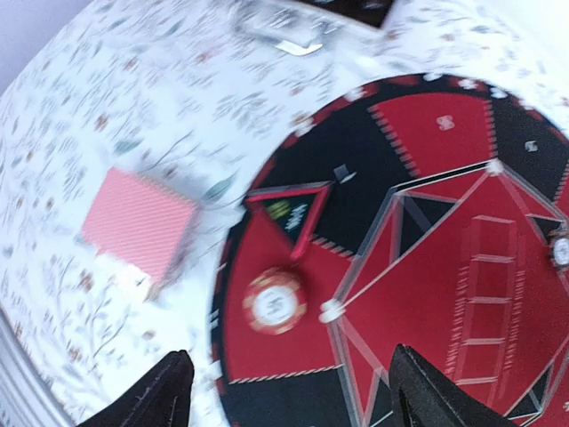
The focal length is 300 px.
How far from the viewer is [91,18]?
12.17 inches

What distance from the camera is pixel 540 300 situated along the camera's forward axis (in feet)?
0.705

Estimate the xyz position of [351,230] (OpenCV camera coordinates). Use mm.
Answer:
(52, 15, 237)

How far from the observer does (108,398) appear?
8.48 inches

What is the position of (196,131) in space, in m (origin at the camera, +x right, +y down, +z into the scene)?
(-0.081, -0.073, 0.261)

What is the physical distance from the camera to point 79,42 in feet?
0.984

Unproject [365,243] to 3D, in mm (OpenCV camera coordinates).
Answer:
(63, 25, 234)

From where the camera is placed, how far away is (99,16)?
0.308 metres

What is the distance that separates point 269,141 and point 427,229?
0.152 meters

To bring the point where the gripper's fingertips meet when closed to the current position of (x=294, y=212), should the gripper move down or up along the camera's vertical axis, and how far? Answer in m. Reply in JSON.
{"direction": "up", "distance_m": 0.052}

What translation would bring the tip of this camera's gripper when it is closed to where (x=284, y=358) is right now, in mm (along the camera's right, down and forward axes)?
(-3, 62, 126)

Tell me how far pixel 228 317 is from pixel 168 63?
25.8 centimetres

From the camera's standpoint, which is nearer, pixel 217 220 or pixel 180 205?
pixel 180 205

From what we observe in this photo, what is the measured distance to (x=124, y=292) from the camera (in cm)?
23.5

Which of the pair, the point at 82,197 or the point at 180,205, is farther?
the point at 82,197

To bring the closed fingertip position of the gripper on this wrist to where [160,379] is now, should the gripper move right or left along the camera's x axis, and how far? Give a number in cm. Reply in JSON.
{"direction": "left", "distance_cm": 3.7}

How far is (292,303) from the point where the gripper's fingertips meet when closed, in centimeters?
11.2

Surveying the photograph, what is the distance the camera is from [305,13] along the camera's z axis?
253 millimetres

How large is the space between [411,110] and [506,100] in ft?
0.418

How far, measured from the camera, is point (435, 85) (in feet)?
0.853

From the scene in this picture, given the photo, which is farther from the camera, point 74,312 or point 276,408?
point 74,312

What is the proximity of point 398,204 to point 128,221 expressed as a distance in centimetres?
21.5

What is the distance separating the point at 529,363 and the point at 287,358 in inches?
9.39

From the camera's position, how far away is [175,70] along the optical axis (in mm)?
277

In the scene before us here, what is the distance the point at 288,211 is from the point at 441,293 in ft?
0.474
